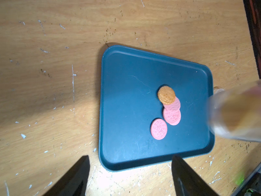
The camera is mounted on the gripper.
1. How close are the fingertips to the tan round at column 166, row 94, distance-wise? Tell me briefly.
Measured from the fingertips, the tan round at column 166, row 94 is 187 millimeters away.
